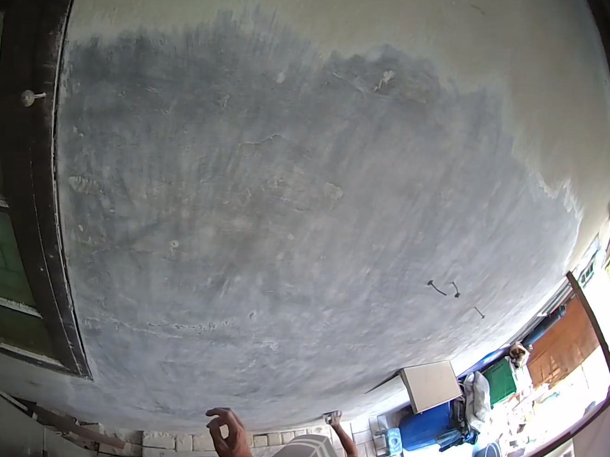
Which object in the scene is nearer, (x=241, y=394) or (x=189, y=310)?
(x=189, y=310)

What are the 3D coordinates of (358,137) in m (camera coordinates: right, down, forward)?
(0.079, -0.126, 0.381)

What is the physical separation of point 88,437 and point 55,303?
1.342 meters

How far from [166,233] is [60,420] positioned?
5.424ft

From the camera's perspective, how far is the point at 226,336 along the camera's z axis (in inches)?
24.66

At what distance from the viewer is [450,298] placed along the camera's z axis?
0.780m

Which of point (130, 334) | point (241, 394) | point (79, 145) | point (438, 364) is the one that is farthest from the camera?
point (438, 364)

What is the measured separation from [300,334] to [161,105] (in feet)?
2.003

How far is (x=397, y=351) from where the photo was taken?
3.218 ft

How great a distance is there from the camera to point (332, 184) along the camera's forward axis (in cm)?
42.0

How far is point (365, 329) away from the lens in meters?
0.756

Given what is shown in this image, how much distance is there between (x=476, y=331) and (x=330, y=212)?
1245mm

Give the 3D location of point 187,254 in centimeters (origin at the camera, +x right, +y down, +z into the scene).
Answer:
(-19.1, 4.3, 43.6)

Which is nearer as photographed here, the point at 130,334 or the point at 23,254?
the point at 23,254

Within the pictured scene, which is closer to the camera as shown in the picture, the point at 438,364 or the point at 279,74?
the point at 279,74

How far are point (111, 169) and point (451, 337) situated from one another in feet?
4.362

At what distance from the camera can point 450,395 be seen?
1.217 metres

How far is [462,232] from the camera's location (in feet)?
1.927

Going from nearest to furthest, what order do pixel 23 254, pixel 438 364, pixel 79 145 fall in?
pixel 79 145 < pixel 23 254 < pixel 438 364

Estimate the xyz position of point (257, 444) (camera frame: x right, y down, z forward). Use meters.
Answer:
(-0.227, 1.479, 1.528)

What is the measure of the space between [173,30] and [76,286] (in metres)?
0.499

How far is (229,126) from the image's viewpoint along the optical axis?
32.3 centimetres

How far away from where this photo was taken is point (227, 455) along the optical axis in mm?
389
